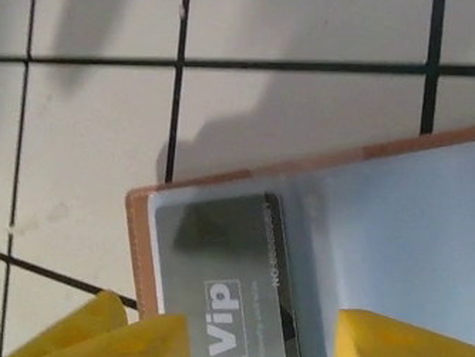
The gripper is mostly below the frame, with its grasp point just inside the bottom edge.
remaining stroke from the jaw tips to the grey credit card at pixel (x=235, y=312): 7.6 centimetres
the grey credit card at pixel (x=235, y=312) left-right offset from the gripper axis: left 0.6 centimetres
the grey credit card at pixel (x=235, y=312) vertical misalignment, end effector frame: down 6.8 centimetres
